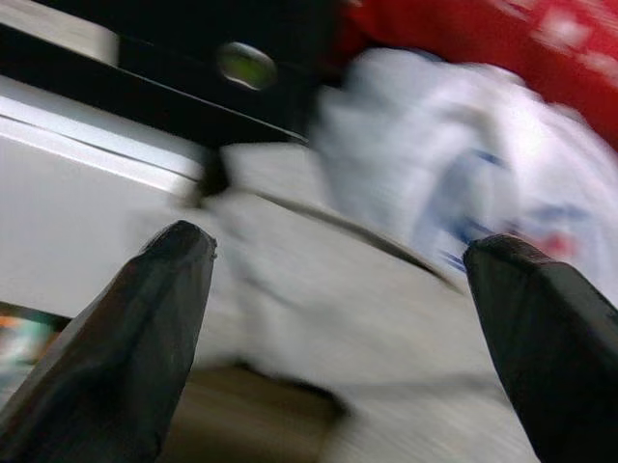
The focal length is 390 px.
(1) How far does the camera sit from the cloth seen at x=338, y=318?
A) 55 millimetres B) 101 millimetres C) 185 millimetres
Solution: C)
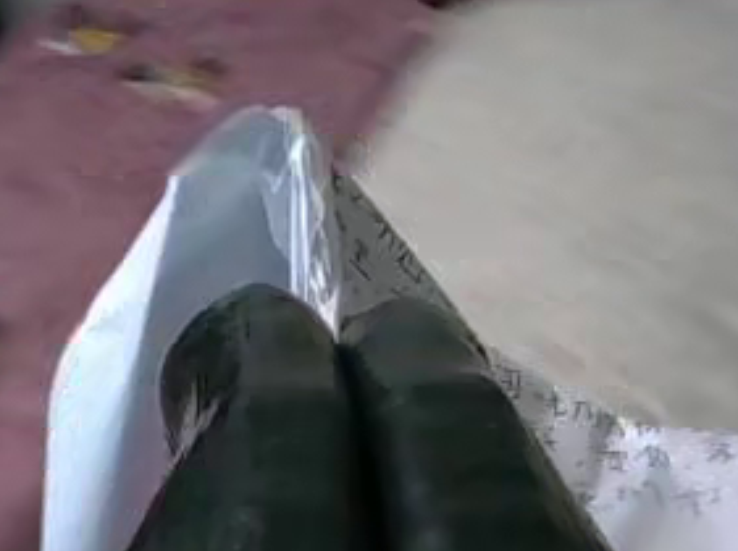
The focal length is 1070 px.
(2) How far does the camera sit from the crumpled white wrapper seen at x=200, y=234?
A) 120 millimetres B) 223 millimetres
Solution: A)
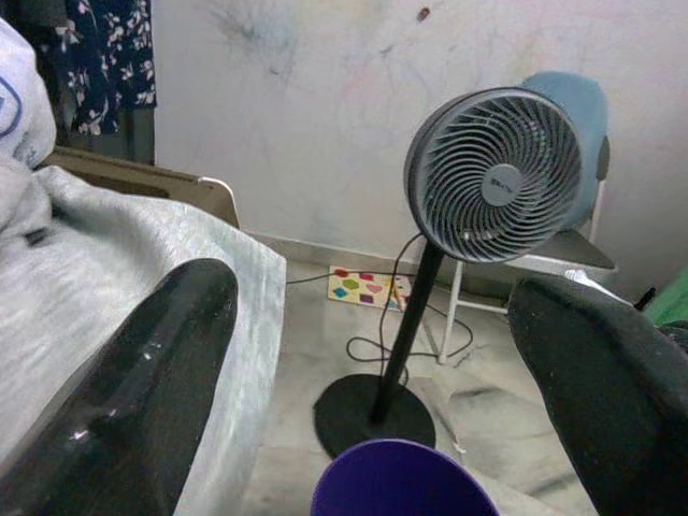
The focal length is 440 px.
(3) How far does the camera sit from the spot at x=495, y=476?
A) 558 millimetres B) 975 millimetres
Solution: B)
